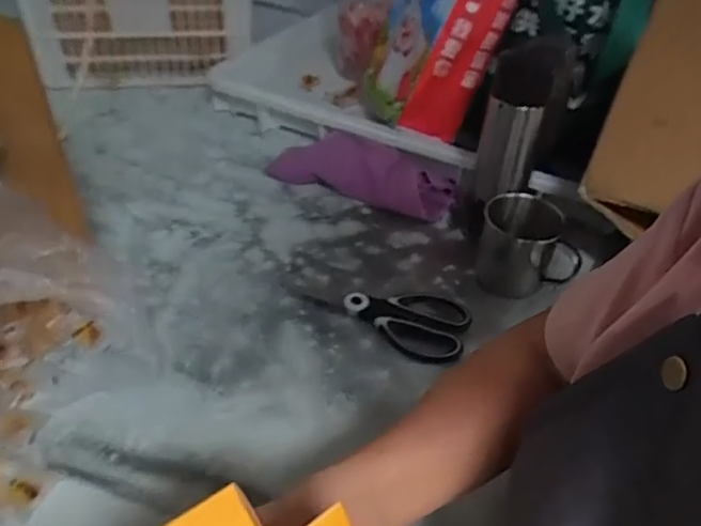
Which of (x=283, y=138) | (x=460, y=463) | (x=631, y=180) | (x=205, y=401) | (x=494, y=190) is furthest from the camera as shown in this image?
(x=283, y=138)

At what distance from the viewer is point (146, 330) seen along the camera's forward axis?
607 millimetres

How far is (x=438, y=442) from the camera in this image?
38.4 centimetres

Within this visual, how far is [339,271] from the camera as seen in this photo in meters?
0.68

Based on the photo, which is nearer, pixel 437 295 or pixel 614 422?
pixel 614 422

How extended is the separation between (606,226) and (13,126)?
2.065 ft

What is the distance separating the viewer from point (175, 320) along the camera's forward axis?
0.64m

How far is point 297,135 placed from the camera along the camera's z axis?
0.91 meters

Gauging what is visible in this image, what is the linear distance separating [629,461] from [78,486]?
1.280ft

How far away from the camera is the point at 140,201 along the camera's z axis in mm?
782

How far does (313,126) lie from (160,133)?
0.23m

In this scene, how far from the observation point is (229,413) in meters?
0.53

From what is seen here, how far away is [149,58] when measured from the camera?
1.07m

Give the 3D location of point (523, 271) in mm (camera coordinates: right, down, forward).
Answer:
(179, 8, 645)

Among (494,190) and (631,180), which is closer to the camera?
(631,180)

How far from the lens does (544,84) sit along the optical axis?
65.3 centimetres

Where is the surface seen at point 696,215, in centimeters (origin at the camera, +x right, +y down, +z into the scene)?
(17.0, -2.3, 30.7)

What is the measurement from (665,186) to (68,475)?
1.916 feet

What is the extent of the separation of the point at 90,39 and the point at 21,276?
66.7 cm

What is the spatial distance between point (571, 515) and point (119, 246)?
0.55m

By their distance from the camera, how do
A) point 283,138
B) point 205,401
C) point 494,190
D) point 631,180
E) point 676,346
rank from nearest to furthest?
point 676,346, point 205,401, point 631,180, point 494,190, point 283,138

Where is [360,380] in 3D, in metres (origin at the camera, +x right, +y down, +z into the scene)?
(0.009, 0.106, 0.566)
